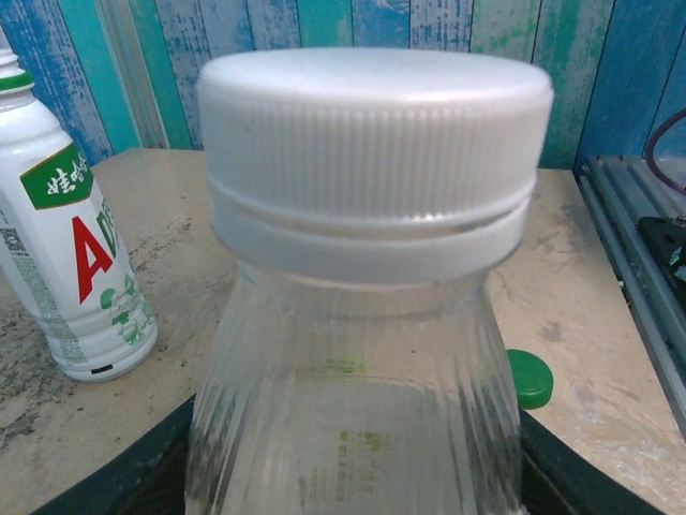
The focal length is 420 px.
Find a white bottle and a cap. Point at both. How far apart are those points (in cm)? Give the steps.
White bottle: pixel (65, 263), depth ≈ 23.4 cm
Cap: pixel (532, 374), depth ≈ 25.5 cm
Difference in the image plane ≈ 28.1 cm
Depth difference = 25.5 - 23.4 = 2.1 cm
Distance = sqrt(difference in the image plane^2 + depth difference^2) = sqrt(28.1^2 + 2.1^2) = 28.2 cm
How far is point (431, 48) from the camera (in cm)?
57.4
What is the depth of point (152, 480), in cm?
6.8
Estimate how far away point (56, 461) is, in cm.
23.5
